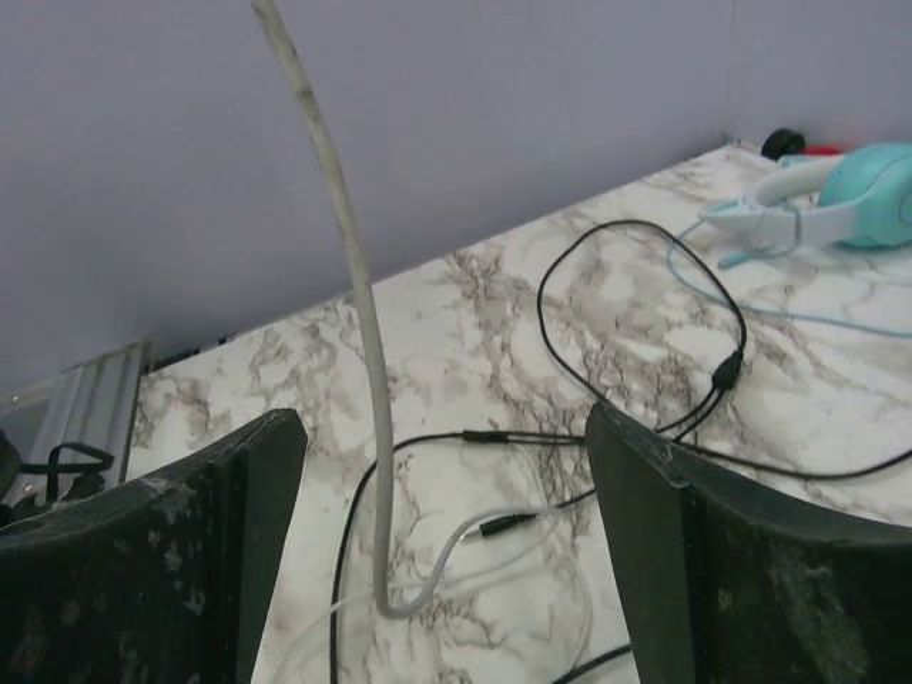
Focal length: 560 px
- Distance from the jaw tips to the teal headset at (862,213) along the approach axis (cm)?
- Approximately 26.8cm.
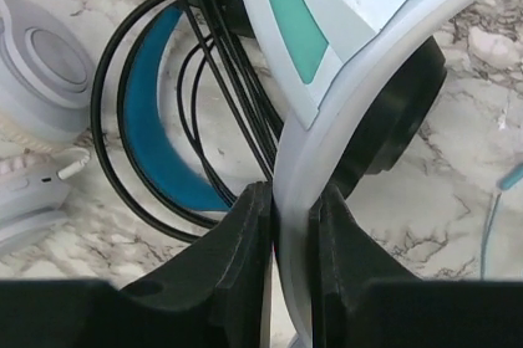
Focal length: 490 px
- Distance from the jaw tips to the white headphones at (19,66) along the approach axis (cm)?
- Approximately 12.8cm.
